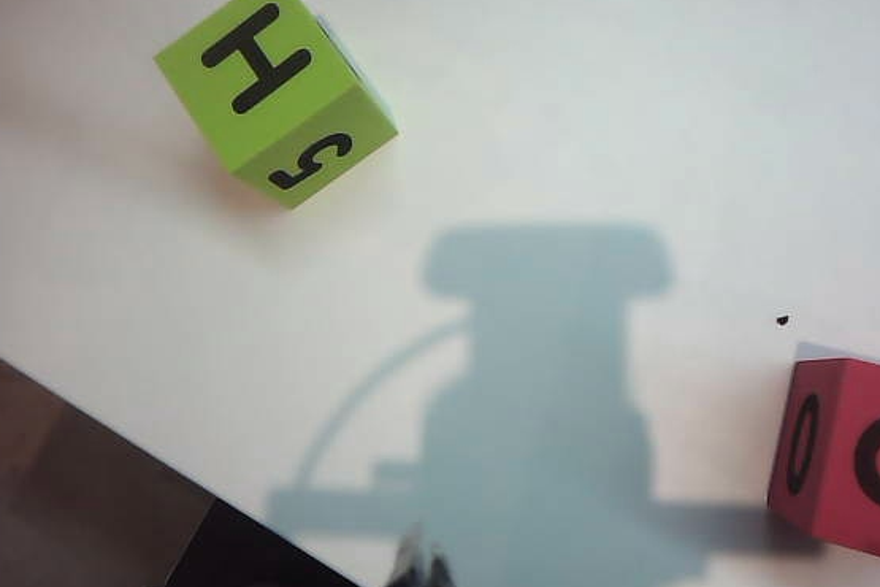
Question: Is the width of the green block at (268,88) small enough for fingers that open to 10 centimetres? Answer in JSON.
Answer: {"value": true}

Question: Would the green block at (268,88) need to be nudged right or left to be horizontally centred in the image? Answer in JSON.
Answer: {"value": "right"}

